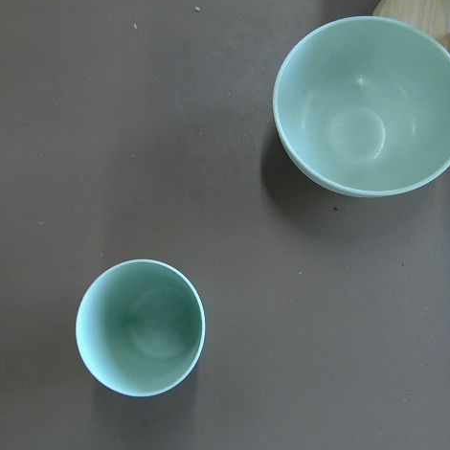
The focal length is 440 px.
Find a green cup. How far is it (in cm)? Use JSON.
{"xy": [139, 327], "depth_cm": 33.6}
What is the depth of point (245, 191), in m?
0.357
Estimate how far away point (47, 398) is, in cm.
33.2
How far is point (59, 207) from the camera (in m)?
0.361
